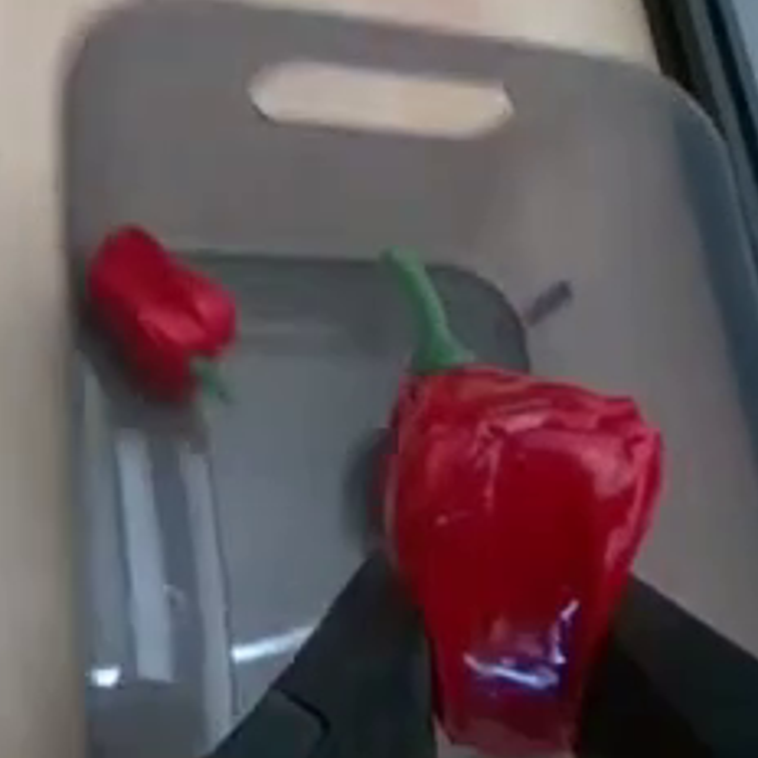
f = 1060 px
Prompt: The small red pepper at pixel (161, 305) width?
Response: About 3.2 centimetres.

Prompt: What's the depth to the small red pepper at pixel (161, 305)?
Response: About 21.9 centimetres.

